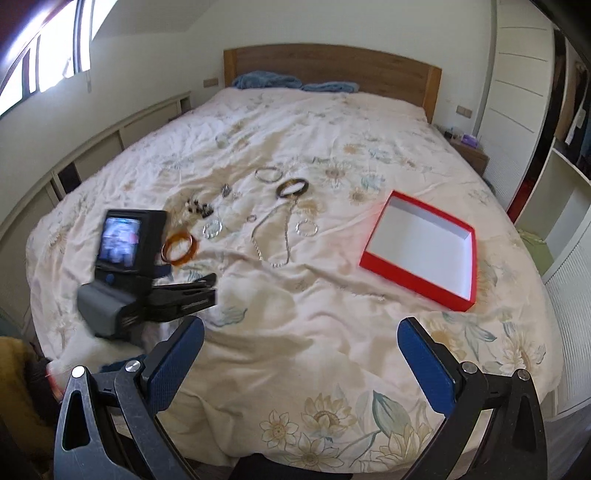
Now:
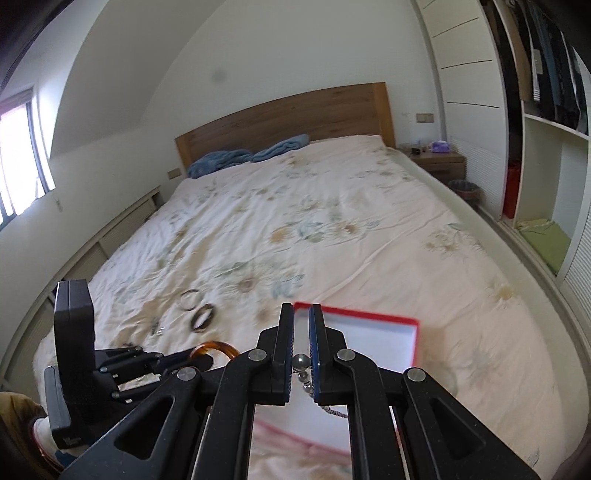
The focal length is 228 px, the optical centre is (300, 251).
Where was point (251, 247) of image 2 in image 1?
[327, 150]
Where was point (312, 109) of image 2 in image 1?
[369, 64]
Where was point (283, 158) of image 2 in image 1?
[335, 96]
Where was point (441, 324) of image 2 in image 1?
[482, 239]
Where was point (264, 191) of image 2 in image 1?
[322, 115]
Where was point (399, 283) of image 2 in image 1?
[454, 207]
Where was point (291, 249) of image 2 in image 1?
[367, 161]
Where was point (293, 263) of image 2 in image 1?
[372, 170]
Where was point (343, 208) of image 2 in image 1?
[401, 149]
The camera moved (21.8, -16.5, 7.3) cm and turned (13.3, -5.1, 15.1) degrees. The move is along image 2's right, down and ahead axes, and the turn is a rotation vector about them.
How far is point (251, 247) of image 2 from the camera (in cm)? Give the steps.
In image 1: (327, 150)
Lens distortion: too large to triangulate
Depth ~ 63.9 cm
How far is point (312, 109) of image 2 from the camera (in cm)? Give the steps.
In image 1: (369, 64)
Lens distortion: too large to triangulate
Depth ~ 151.9 cm
